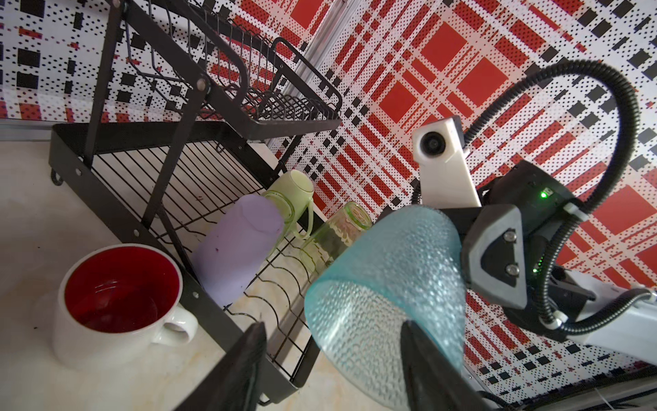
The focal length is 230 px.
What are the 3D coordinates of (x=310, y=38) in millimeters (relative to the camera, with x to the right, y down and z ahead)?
(-57, -407, 607)

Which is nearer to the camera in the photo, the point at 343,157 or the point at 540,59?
the point at 540,59

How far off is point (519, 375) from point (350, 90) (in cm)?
83.4

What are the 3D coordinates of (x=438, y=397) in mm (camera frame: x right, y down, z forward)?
(28, 48, 60)

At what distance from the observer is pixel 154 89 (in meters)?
0.448

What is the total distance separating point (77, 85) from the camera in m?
0.363

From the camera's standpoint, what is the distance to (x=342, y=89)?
0.643 meters

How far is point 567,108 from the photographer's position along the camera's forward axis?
18.03 inches

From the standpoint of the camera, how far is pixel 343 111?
0.655 meters

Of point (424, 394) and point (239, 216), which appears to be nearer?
point (424, 394)

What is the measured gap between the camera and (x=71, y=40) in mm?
323

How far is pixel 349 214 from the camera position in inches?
16.12

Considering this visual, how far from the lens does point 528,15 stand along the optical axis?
45.4 centimetres

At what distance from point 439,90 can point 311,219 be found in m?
0.415

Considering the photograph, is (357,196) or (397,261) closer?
(397,261)

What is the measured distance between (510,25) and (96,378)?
0.805 m

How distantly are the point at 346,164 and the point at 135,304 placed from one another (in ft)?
1.793
